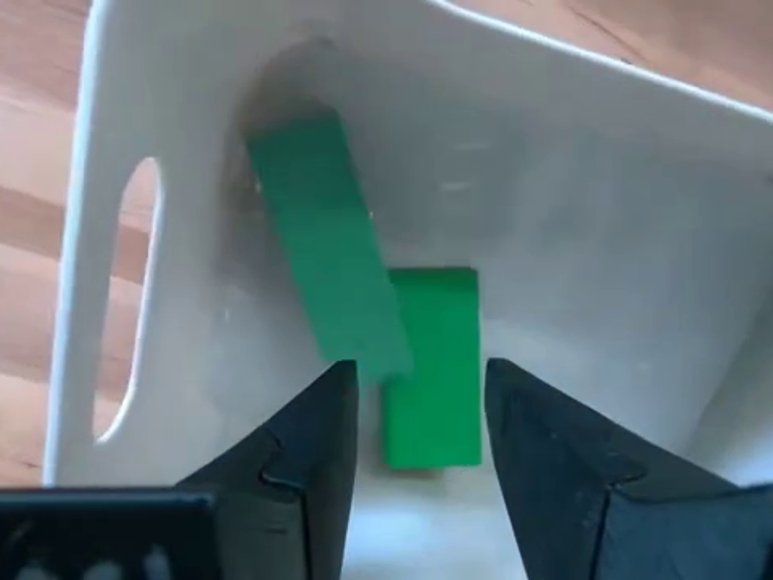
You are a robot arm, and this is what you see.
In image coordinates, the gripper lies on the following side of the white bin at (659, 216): left.
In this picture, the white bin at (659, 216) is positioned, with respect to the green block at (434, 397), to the right.
